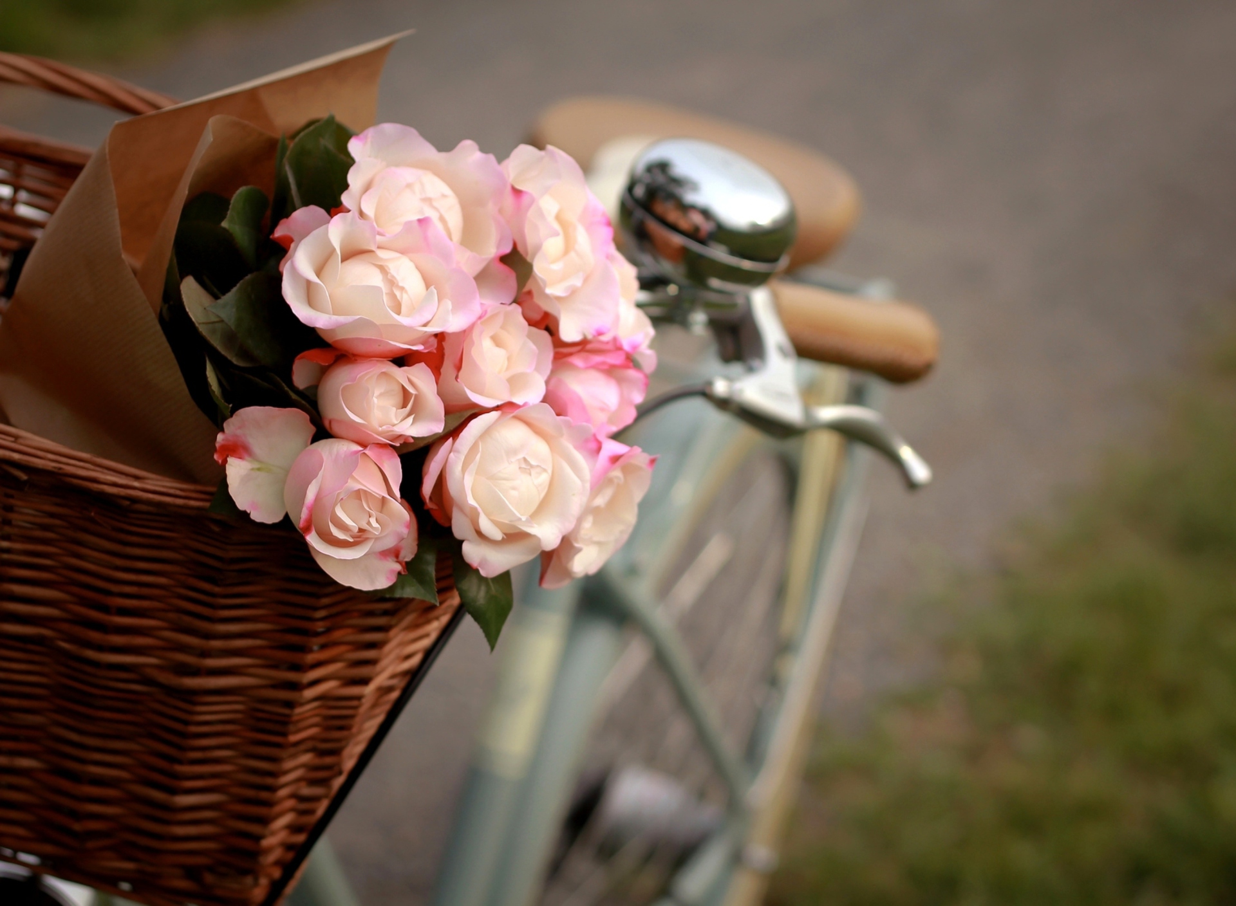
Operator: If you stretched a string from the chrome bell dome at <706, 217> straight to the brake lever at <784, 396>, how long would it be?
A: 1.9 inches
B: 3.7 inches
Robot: B
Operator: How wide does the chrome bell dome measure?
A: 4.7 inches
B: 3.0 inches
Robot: B
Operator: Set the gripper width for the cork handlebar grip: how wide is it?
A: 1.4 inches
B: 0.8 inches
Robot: A
